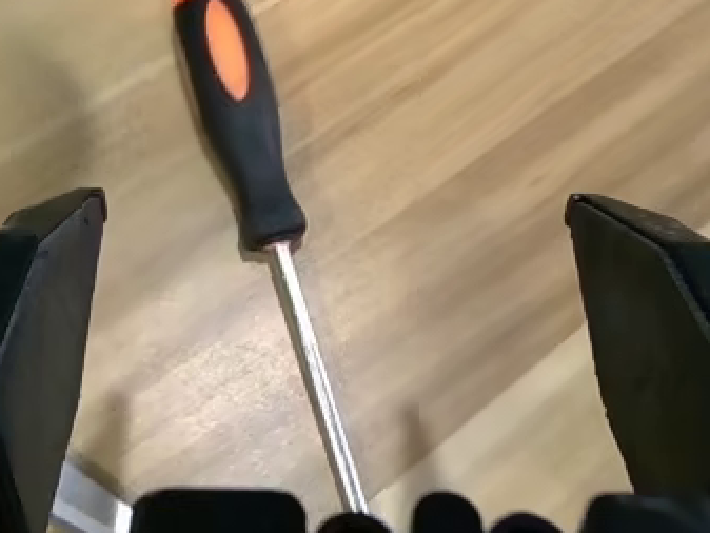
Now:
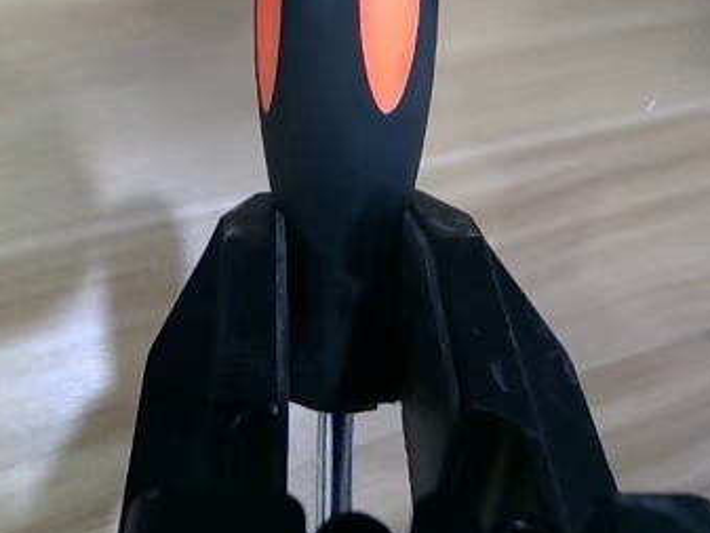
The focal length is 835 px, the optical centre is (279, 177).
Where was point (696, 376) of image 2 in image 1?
[709, 41]
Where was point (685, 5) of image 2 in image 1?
out of view
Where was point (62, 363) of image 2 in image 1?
hidden
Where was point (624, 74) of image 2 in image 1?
out of view
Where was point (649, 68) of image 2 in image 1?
out of view
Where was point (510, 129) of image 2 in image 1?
out of view
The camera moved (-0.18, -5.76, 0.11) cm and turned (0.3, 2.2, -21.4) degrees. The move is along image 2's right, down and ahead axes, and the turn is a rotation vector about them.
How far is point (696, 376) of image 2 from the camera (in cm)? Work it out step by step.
In image 1: (709, 41)
Lens distortion: small
With the camera's turn undone = (709, 41) rotated by (-0.3, -2.2, 21.4) degrees = (688, 205)
Shift in y = 205 - 376 = -171 px
Pixels from centre = 205 - 177 = 28 px
Depth = (focal length * move down - pixels from centre * move ahead) / shift = (835 * (-5.76) - 28 * 0.11) / (-171) = (-4809.6 - 3.08) / (-171) = -4812.68 / (-171) = 28.1 cm
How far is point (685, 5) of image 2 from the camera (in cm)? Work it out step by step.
In image 1: out of view, so can't triangulate
Depth by eye ~ 33.6 cm
